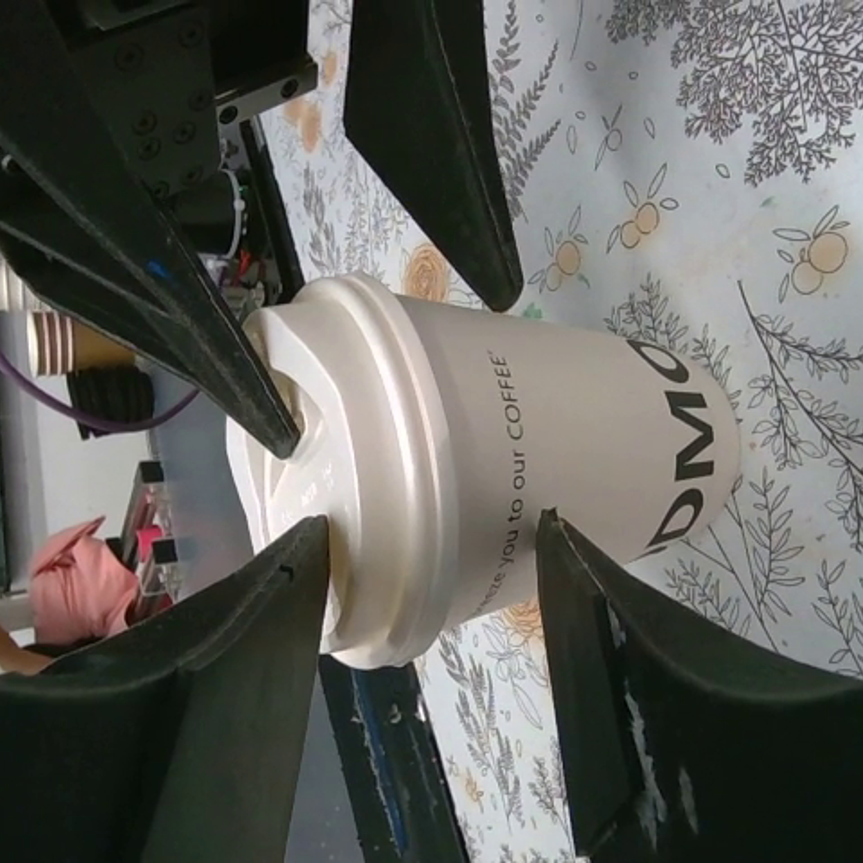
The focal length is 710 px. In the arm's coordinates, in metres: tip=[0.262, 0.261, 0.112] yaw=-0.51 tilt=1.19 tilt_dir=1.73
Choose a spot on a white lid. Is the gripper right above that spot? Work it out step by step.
White lid: at (371, 466)
Going straight down, the gripper lands at: (696, 499)
Error right in the image ≈ 0.013 m, ignoring height (the point only appears left of the landing spot because of the viewpoint)
Error up in the image ≈ 0.015 m
Image right, in the arm's axes = (cos(yaw), sin(yaw)) = (cos(-0.51), sin(-0.51)) = (0.873, -0.488)
Image up, in the arm's axes = (-sin(yaw), cos(yaw)) = (0.488, 0.873)
Move = error right × image right + error up × image up = 0.013 × (0.873, -0.488) + 0.015 × (0.488, 0.873) = (0.019, 0.007) m
Goal = tip + move = (0.262, 0.261) + (0.019, 0.007) = (0.281, 0.268) m
Distance to move = √(0.019² + 0.007²) = 0.02025 m
Lined up (within 0.02 m)? 0.02025 ≥ 0.02, so no
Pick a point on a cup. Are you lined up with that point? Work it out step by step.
Cup: at (450, 421)
Going straight down, the gripper lands at: (696, 499)
Error right in the image ≈ 0.015 m, ignoring height (the point only appears left of the landing spot because of the viewpoint)
Error up in the image ≈ 0.023 m
Image right, in the arm's axes = (cos(yaw), sin(yaw)) = (cos(-0.51), sin(-0.51)) = (0.873, -0.488)
Image up, in the arm's axes = (-sin(yaw), cos(yaw)) = (0.488, 0.873)
Move = error right × image right + error up × image up = 0.015 × (0.873, -0.488) + 0.023 × (0.488, 0.873) = (0.024, 0.013) m
Goal = tip + move = (0.262, 0.261) + (0.024, 0.013) = (0.286, 0.274) m
Distance to move = √(0.024² + 0.013²) = 0.027 m
Lined up (within 0.02 m)? 0.027 ≥ 0.02, so no
